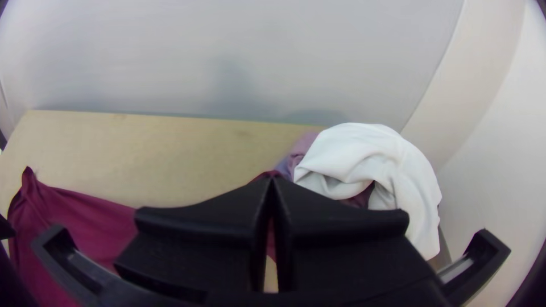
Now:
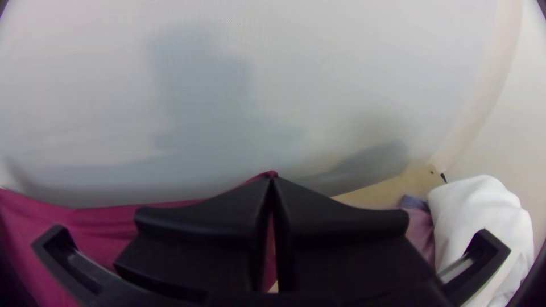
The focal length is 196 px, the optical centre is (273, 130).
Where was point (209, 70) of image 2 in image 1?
[222, 44]
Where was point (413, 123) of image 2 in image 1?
[354, 99]
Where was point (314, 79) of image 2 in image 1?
[269, 54]
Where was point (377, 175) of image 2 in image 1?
hidden
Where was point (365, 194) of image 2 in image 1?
[300, 128]
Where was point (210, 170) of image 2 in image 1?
[213, 96]
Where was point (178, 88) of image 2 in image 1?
[208, 50]
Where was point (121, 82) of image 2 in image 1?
[182, 43]
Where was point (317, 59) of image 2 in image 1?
[271, 45]
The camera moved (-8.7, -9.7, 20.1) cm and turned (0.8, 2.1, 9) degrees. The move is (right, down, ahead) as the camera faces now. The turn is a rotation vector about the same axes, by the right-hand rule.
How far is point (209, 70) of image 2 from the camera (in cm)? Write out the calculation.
Match in image 1: (222, 44)
Lens distortion: too large to triangulate
Depth by eye ≈ 15.2 cm
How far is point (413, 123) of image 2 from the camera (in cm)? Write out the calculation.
Match in image 1: (354, 99)
Lens distortion: too large to triangulate
Depth by eye ≈ 31.6 cm
